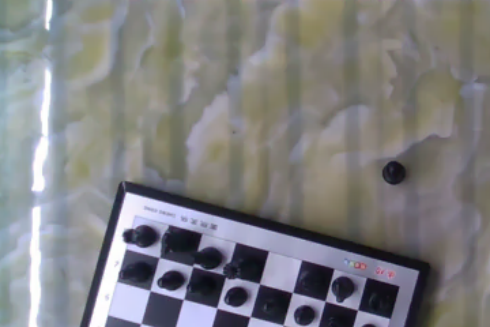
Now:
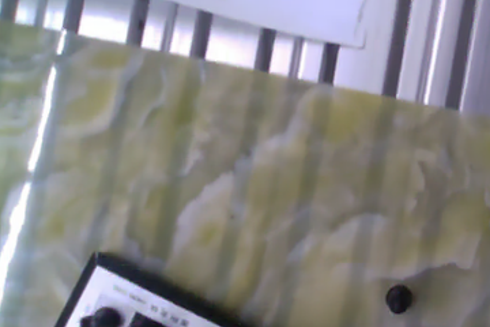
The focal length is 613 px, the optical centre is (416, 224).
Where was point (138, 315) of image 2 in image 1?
[171, 227]
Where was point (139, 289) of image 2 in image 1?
[167, 205]
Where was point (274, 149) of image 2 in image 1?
[257, 64]
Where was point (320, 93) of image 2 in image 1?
[288, 6]
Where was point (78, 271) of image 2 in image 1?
[109, 204]
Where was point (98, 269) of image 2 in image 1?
[128, 195]
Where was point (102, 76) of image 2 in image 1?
[94, 30]
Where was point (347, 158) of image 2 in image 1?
[324, 60]
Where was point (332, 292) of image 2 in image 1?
[335, 179]
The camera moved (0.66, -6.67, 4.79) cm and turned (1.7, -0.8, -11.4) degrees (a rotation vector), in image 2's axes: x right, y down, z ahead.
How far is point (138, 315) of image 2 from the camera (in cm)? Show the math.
Match in image 1: (171, 227)
Lens distortion: small
With the camera's turn undone = (171, 227) rotated by (-1.7, 0.8, 11.4) degrees = (183, 198)
Shift in y = 198 - 315 = -117 px
Pixels from centre = 198 - 224 = -26 px
Depth = (focal length * move down - pixels from centre * move ahead) / shift = (613 * (-6.67) - (-26) * 4.79) / (-117) = (-4088.71 - (-124.54)) / (-117) = -3964.17 / (-117) = 33.9 cm
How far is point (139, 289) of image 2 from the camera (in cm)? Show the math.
Match in image 1: (167, 205)
Lens distortion: small
With the camera's turn undone = (167, 205) rotated by (-1.7, 0.8, 11.4) degrees = (184, 175)
Shift in y = 175 - 289 = -114 px
Pixels from centre = 175 - 224 = -49 px
Depth = (focal length * move down - pixels from centre * move ahead) / shift = (613 * (-6.67) - (-49) * 4.79) / (-114) = (-4088.71 - (-234.71)) / (-114) = -3854 / (-114) = 33.8 cm
